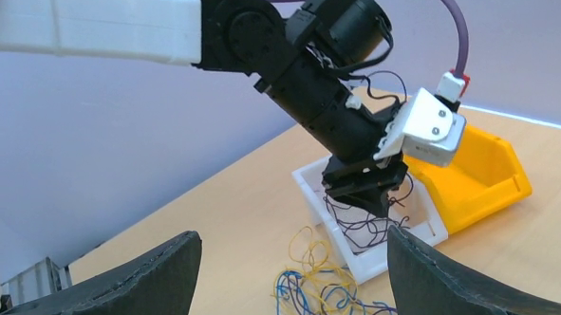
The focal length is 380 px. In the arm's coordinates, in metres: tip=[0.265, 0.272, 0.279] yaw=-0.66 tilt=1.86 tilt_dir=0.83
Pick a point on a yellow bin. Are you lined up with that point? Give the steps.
Yellow bin: pixel (492, 176)
Going straight down, the gripper lands: below the picture
Gap right in the picture ≈ 0.198 m
Gap up in the picture ≈ 0.304 m
Picture right, in the arm's axes = (cos(yaw), sin(yaw)) = (cos(-0.66), sin(-0.66)) = (0.790, -0.613)
Picture up, in the arm's axes = (-sin(yaw), cos(yaw)) = (0.613, 0.790)
Move = gap right × picture right + gap up × picture up = 0.198 × (0.790, -0.613) + 0.304 × (0.613, 0.790) = (0.343, 0.119) m
Target = tip + move = (0.265, 0.272) + (0.343, 0.119) = (0.608, 0.391) m
Distance to move = √(0.343² + 0.119²) = 0.363 m
Lined up (within 0.02 m)? 0.363 ≥ 0.02, so no
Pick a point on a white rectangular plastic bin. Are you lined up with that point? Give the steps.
White rectangular plastic bin: pixel (424, 222)
Going straight down, the gripper lands: below the picture
Gap right in the picture ≈ 0.091 m
Gap up in the picture ≈ 0.228 m
Picture right, in the arm's axes = (cos(yaw), sin(yaw)) = (cos(-0.66), sin(-0.66)) = (0.790, -0.613)
Picture up, in the arm's axes = (-sin(yaw), cos(yaw)) = (0.613, 0.790)
Move = gap right × picture right + gap up × picture up = 0.091 × (0.790, -0.613) + 0.228 × (0.613, 0.790) = (0.212, 0.124) m
Target = tip + move = (0.265, 0.272) + (0.212, 0.124) = (0.477, 0.396) m
Distance to move = √(0.212² + 0.124²) = 0.246 m
Lined up (within 0.02 m)? 0.246 ≥ 0.02, so no
